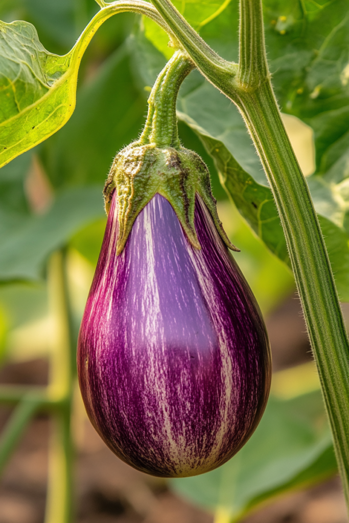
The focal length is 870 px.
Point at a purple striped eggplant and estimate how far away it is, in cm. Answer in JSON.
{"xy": [171, 343], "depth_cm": 38.6}
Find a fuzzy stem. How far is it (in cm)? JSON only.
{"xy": [166, 104], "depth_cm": 40.6}
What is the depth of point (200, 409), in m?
0.39
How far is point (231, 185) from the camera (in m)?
0.48
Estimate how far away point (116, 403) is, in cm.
39.0
